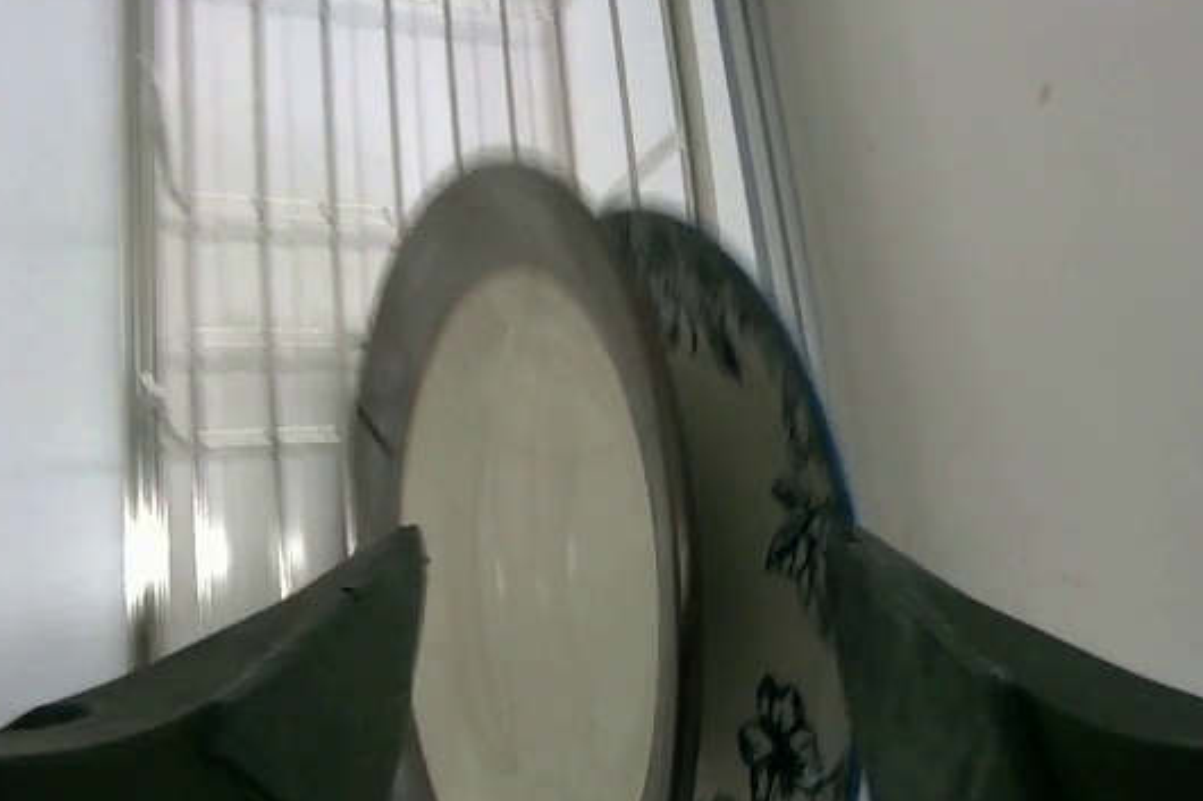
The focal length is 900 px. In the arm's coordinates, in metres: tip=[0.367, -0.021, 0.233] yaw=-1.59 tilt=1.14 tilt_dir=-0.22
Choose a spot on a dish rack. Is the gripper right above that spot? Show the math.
Dish rack: pixel (312, 203)
Where the gripper would land: (389, 601)
Gap right in the picture: about -0.044 m
Gap up in the picture: about 0.169 m
Picture right, in the arm's axes = (cos(yaw), sin(yaw)) = (cos(-1.59), sin(-1.59)) = (-0.019, -1.000)
Picture up, in the arm's axes = (-sin(yaw), cos(yaw)) = (1.000, -0.019)
Move = gap right * picture right + gap up * picture up = -0.044 * (-0.019, -1.000) + 0.169 * (1.000, -0.019) = (0.170, 0.041) m
New position = tip + move = (0.367, -0.021) + (0.170, 0.041) = (0.537, 0.020) m
Length of the move = sqrt(0.170^2 + 0.041^2) = 0.175 m
Lined up (within 0.02 m)? 0.175 >= 0.02, so no
